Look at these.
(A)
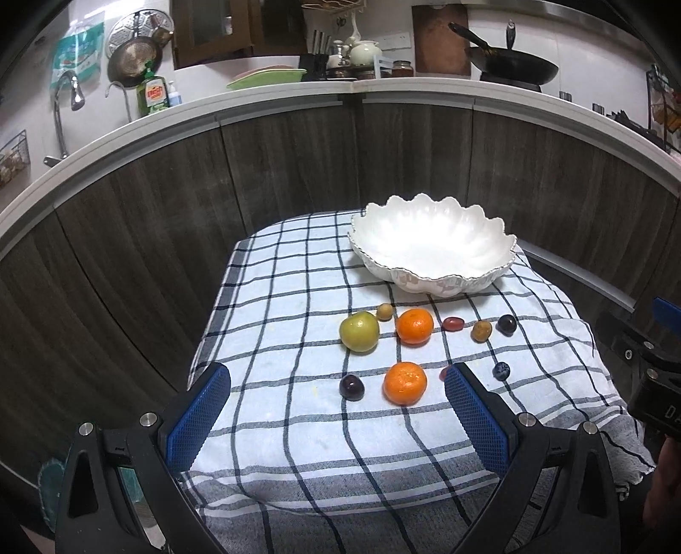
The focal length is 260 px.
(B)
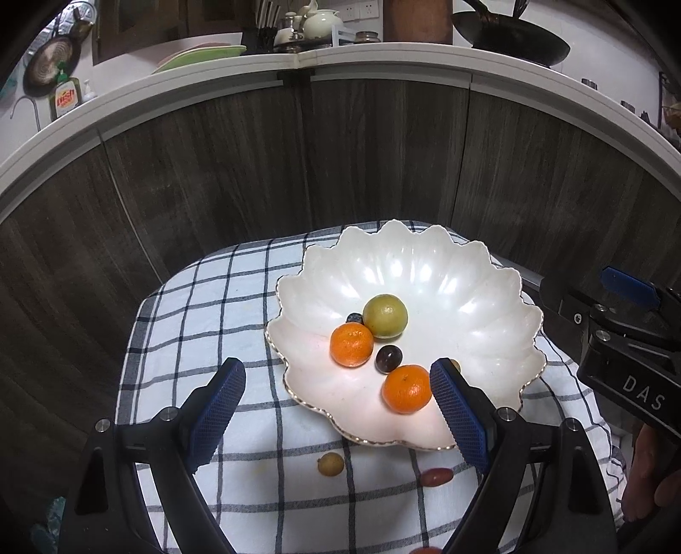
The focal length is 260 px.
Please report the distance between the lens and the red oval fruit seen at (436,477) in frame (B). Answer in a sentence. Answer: The depth is 17.0cm.
